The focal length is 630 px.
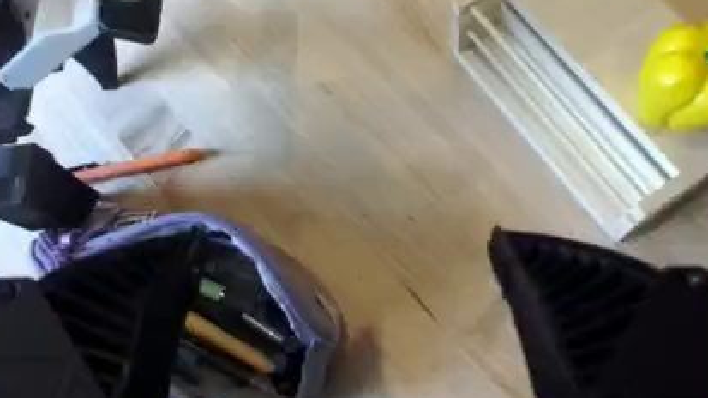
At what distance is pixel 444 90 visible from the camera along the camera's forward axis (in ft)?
1.53

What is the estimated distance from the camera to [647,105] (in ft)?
1.19

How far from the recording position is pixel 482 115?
1.496 feet

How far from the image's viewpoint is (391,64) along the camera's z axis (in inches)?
18.87

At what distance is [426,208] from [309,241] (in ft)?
0.28

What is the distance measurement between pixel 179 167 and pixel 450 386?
25.5 centimetres

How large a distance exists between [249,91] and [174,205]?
0.346ft

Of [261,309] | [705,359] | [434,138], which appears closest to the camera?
[705,359]

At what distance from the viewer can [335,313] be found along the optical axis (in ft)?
1.36

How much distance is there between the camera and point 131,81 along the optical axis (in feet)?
1.67

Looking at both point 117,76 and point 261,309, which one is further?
point 117,76

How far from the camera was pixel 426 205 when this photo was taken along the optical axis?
442mm

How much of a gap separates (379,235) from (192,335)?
141mm

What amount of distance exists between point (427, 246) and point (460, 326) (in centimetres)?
5.8

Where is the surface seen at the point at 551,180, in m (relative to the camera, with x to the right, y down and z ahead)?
(0.136, -0.012, 0.434)

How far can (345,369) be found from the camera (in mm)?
415

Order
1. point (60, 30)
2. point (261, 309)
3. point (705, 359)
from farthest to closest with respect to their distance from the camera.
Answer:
point (261, 309) → point (60, 30) → point (705, 359)

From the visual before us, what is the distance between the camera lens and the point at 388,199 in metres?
0.45

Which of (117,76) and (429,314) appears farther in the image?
(117,76)

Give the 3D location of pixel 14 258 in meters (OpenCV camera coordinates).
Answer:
(-0.259, 0.045, 0.475)

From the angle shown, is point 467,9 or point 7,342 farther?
point 467,9

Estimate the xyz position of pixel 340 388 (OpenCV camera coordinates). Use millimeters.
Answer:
(-9, 125, 412)

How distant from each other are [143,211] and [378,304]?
19.0 centimetres
